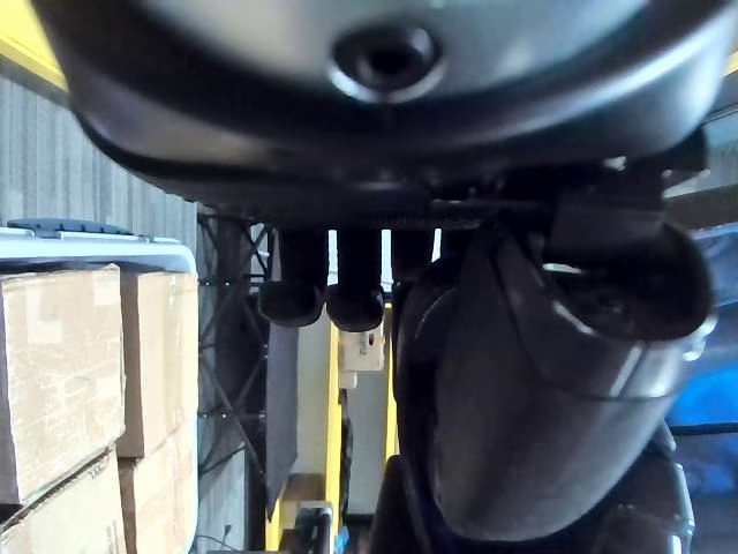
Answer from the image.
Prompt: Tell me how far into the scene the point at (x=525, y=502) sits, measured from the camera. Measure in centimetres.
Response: about 6.1 cm

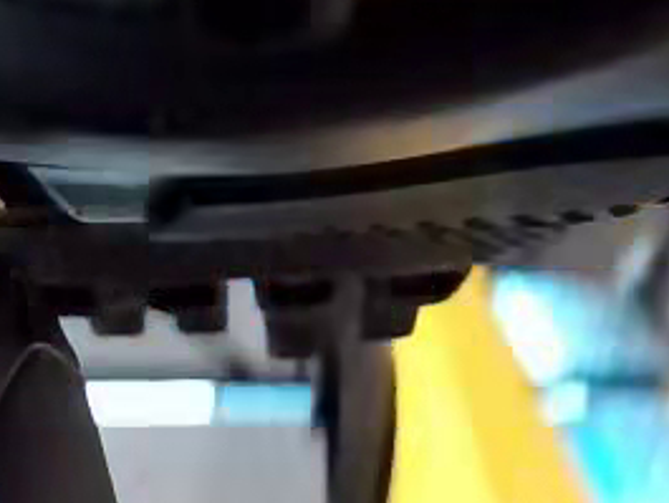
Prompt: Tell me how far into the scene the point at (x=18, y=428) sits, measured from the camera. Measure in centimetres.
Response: about 5.9 cm

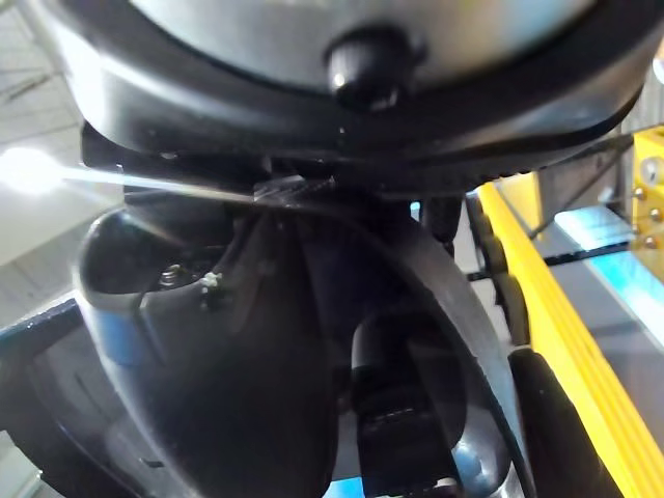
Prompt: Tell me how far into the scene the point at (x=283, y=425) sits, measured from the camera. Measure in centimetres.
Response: about 6.8 cm

